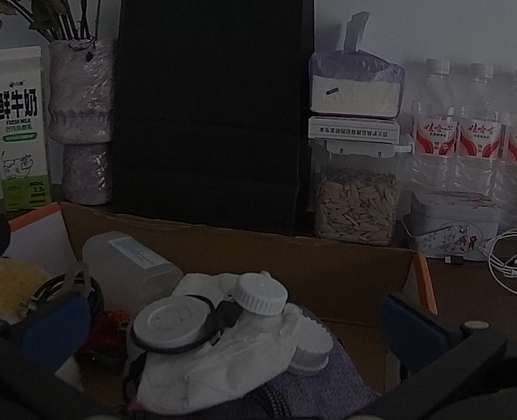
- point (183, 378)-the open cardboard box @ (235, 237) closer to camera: point (183, 378)
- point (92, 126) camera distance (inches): 22.8
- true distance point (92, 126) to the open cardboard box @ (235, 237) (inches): 13.2
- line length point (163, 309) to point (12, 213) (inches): 17.8
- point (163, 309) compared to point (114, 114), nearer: point (163, 309)
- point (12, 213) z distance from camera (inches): 22.5
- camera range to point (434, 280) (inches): 17.1
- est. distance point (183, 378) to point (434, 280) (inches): 12.6
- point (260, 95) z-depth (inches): 20.0
